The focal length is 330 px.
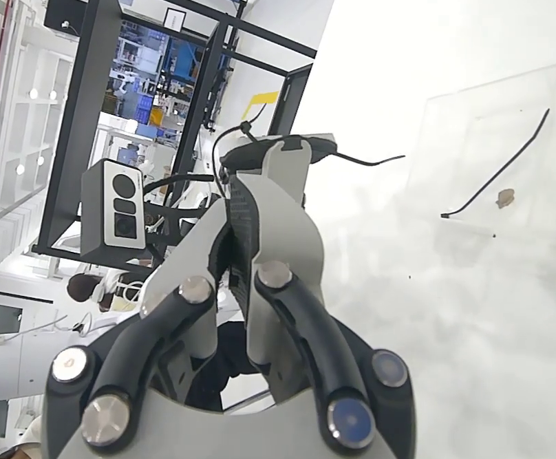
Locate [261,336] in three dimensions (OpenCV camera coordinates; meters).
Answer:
(-0.005, 0.027, 0.092)

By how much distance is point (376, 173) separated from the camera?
0.365 metres

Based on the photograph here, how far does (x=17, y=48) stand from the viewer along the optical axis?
2.791 metres

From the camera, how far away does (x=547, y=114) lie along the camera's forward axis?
21.5cm

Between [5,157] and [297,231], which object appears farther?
[5,157]

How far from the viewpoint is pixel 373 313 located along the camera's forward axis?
0.340 metres

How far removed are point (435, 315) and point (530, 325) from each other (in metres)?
0.070

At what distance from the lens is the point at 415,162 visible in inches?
12.45

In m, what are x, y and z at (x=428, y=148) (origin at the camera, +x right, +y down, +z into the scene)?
(0.134, -0.073, 0.304)

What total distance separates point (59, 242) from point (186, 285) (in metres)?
0.925

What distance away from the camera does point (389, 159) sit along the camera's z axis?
34.8 centimetres

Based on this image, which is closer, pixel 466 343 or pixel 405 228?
pixel 466 343

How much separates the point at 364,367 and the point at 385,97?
35.5 cm

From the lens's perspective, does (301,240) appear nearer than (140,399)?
No

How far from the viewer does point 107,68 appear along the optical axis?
0.797 metres

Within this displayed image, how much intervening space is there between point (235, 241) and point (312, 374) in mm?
53

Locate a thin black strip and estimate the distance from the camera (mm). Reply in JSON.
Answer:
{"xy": [500, 171], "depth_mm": 242}

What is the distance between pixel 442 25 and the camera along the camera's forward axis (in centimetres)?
30.3
